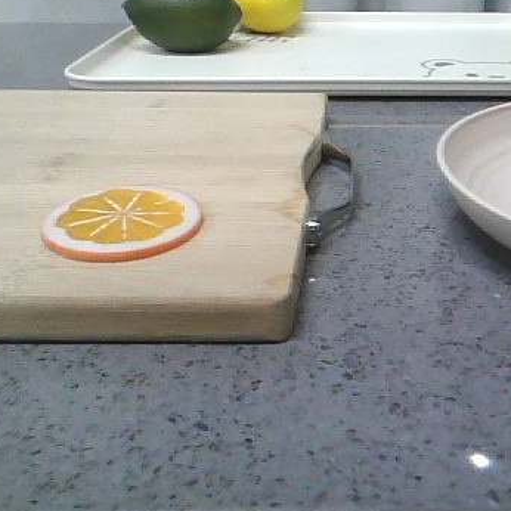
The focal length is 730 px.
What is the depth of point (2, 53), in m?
0.777
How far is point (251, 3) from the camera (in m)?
0.648
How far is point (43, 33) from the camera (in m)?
0.760
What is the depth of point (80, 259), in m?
0.248
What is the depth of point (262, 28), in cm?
66.2
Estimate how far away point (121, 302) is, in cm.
22.8
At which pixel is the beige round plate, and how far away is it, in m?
(505, 166), 0.363 m
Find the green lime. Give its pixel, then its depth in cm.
(179, 12), 57.3 cm
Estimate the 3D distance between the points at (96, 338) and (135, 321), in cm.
1.5
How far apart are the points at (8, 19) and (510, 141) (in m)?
0.610
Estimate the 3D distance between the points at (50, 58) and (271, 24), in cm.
26.9
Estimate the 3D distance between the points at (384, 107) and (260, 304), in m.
0.284
